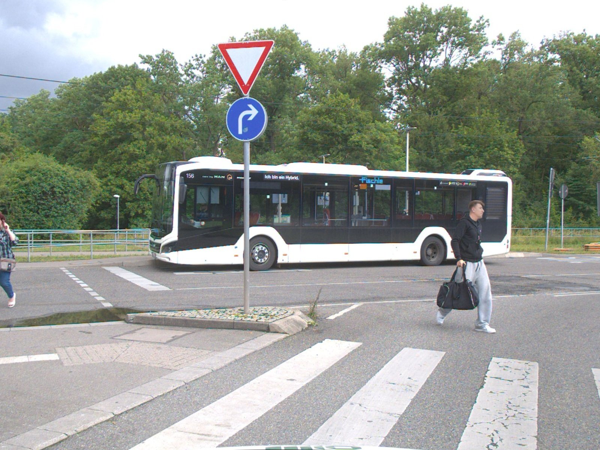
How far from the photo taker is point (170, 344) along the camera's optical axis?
7.18 m

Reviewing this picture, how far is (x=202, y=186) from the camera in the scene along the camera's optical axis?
16.3m

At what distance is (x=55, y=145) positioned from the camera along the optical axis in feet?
246

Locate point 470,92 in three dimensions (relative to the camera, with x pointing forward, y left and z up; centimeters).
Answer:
(7757, -2167, 1608)

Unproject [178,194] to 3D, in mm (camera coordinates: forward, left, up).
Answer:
(15899, 3219, 774)

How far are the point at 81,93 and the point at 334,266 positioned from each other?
195 ft

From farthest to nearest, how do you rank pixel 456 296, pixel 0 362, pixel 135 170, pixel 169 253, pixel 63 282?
pixel 135 170
pixel 169 253
pixel 63 282
pixel 456 296
pixel 0 362

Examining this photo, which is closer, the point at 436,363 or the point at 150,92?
the point at 436,363

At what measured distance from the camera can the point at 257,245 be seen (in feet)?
55.4

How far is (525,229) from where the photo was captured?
170ft

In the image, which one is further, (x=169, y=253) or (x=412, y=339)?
(x=169, y=253)

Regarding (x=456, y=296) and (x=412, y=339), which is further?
(x=456, y=296)

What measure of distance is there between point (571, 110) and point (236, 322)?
6500cm

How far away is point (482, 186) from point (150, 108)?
167ft

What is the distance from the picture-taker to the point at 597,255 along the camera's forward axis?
25466 millimetres

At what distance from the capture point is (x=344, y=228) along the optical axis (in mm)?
18167

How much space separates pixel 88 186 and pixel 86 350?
115ft

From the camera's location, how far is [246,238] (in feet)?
55.3

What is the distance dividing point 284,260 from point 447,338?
9778 millimetres

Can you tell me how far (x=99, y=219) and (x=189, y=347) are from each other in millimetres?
60291

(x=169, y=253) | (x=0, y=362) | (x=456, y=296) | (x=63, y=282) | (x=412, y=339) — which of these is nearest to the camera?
(x=0, y=362)

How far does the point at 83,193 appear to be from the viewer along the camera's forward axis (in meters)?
38.9

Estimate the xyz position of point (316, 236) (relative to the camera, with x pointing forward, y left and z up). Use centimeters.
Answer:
(1778, -48, -33)
